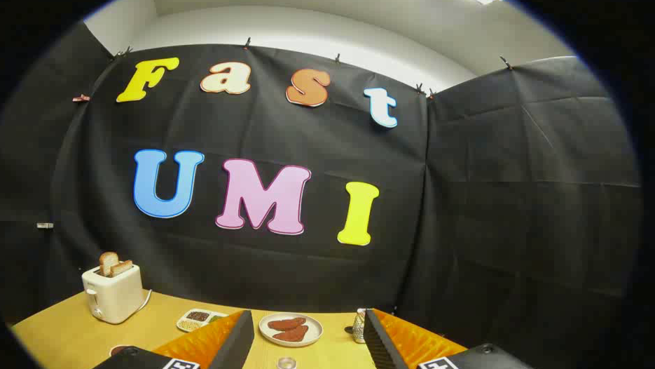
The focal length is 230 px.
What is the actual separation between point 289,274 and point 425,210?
70.6cm

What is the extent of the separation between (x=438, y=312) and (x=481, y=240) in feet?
1.337

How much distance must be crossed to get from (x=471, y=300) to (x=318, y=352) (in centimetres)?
65.2

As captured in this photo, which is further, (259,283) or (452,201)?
(452,201)

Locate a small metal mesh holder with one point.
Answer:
[359, 327]

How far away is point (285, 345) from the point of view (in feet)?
1.485

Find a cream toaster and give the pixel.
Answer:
(113, 294)

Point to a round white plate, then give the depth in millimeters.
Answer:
[291, 330], 539 millimeters

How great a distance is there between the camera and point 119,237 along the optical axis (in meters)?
0.642

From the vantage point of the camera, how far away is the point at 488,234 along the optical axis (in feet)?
2.399

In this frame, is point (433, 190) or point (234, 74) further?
point (433, 190)

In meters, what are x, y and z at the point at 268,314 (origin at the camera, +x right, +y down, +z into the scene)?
(-0.197, 0.498, 0.639)

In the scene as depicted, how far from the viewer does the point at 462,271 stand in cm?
77.4

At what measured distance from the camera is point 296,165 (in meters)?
0.908

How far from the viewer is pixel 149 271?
2.164 feet

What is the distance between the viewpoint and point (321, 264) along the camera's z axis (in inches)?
34.18

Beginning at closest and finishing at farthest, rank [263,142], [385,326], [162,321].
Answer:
[385,326] < [162,321] < [263,142]

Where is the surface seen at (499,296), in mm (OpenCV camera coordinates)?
(659, 432, 575)

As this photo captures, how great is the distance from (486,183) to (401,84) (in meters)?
0.775

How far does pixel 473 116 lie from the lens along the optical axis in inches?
36.55
